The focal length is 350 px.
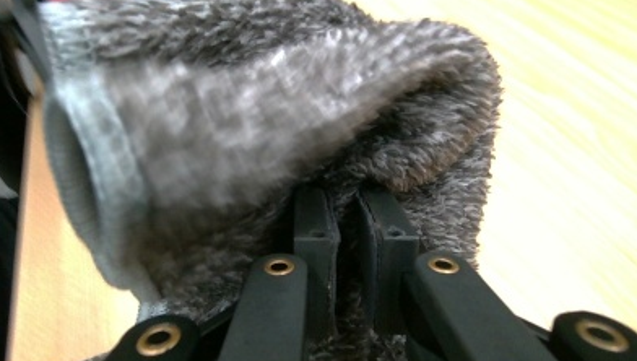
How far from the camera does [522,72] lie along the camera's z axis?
11.03 inches

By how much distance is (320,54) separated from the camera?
7.9 centimetres

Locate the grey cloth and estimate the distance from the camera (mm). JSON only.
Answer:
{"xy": [277, 127], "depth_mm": 73}

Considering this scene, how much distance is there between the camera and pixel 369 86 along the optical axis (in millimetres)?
78

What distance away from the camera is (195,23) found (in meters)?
0.07

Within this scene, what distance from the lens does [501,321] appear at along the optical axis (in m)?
0.06

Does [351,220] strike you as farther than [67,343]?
No

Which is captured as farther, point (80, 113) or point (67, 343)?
point (67, 343)

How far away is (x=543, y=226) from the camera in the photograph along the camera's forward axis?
0.20 metres

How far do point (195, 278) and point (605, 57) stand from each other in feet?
1.17

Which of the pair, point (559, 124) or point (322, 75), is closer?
point (322, 75)

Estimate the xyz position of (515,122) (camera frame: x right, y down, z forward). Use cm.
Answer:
(13.6, -4.0, 24.5)

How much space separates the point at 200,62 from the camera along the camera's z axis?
0.07 meters

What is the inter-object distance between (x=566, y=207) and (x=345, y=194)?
6.75 inches

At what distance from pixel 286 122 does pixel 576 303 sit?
0.577ft

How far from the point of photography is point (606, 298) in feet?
0.56

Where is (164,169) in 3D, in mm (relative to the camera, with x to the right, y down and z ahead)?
(-29, -2, 66)

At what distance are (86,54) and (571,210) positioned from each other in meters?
0.23
